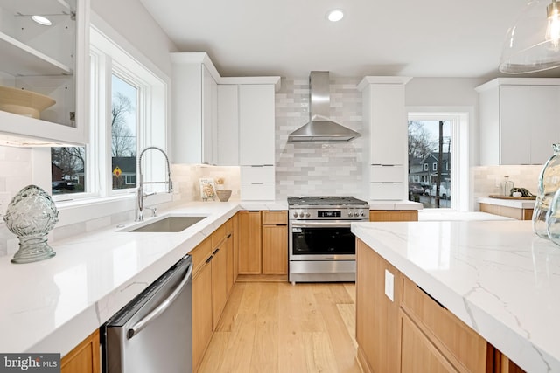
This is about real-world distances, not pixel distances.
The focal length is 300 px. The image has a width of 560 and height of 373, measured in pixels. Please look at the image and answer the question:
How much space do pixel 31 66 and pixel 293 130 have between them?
10.0 ft

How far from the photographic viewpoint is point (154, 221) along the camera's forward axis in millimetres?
2186

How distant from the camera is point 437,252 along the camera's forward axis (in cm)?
109

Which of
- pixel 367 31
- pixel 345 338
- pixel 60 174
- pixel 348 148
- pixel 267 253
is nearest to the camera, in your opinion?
pixel 60 174

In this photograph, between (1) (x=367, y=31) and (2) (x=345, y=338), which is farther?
(1) (x=367, y=31)

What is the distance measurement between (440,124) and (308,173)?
1991 millimetres

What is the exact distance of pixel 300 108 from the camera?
3.91 meters

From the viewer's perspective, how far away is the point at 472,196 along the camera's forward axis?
3.99 m

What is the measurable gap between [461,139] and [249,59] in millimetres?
3023

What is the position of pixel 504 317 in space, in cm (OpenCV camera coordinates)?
(45, 26, 60)

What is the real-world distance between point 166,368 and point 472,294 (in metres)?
1.13

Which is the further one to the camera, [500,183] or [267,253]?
[500,183]

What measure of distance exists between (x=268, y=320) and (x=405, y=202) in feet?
6.78

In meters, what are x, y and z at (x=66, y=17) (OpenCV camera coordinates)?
(-0.87, -0.68, 1.20)

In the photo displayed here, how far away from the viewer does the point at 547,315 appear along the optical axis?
23.5 inches

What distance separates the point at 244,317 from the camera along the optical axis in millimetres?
2439

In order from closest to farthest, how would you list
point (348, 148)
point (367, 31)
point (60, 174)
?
point (60, 174) → point (367, 31) → point (348, 148)

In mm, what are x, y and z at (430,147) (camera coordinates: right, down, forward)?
(2091, -549, 4129)

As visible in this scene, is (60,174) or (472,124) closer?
(60,174)

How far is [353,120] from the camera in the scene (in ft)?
12.9

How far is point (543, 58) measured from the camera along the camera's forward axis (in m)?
1.60

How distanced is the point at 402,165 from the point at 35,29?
3498 mm

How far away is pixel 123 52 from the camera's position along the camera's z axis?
206 cm
